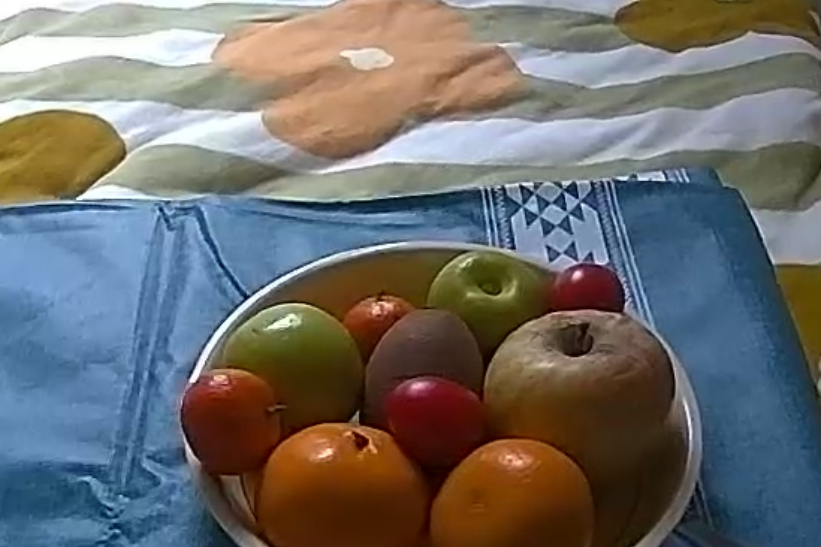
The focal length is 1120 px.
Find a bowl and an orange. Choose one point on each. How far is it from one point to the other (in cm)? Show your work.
Bowl: pixel (377, 272), depth ≈ 49.2 cm
Orange: pixel (510, 514), depth ≈ 35.3 cm
Offset in the image plane ≈ 8.5 cm
Depth offset = 49.2 - 35.3 = 13.9 cm
Straight-line distance = √(offset in the image plane² + depth offset²) = √(8.5² + 13.9²) = 16.3 cm
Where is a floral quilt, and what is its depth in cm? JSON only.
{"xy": [335, 29], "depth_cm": 109.8}
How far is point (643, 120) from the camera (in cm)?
95.7
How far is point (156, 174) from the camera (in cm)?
93.1
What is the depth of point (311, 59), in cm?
105.2
